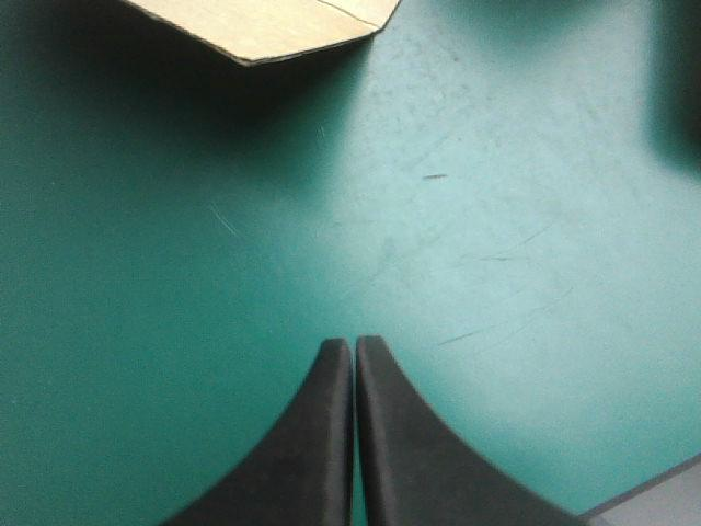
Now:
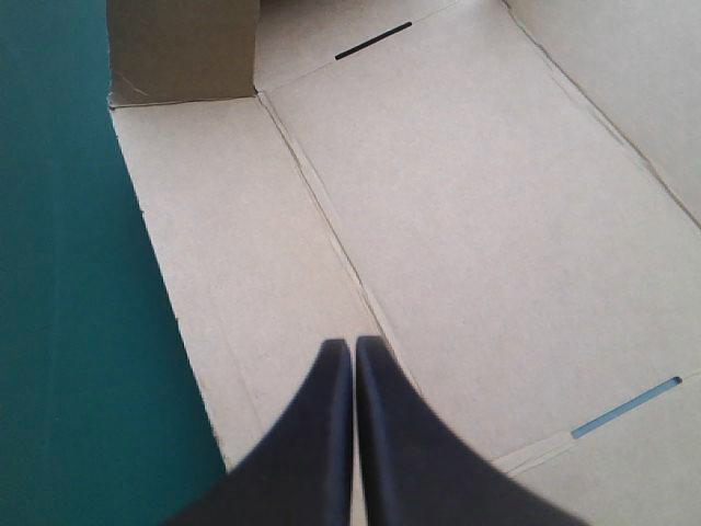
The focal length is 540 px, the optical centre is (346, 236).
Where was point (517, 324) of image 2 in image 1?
[533, 183]
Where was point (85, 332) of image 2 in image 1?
out of view
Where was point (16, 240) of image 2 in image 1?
out of view
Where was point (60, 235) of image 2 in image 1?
out of view
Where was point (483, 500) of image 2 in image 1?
on the gripper
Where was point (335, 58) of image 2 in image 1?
out of view
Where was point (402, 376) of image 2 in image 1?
on the gripper
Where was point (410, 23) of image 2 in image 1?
out of view
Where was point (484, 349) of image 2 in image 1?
[486, 217]
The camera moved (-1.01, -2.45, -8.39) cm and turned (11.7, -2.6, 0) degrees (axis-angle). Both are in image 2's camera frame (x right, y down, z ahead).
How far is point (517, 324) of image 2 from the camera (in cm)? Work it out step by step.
Same point in image 1: (533, 183)
Lens distortion: small
Without the rotation = (533, 183) rotated by (-11.7, 2.6, 0) degrees = (561, 294)
Parallax in x = 561 − 517 = 44 px
Pixels from centre = 561 − 346 = 215 px
Depth = (focal length × move right − pixels from centre × move ahead) / parallax = (540 × (-1.01) − 215 × (-8.39)) / 44 = (-545.4 − (-1803.85)) / 44 = 1258.45 / 44 = 28.6 cm
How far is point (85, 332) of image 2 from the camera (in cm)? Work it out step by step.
Same point in image 1: out of view, so can't triangulate
Estimated depth ≈ 32.2 cm
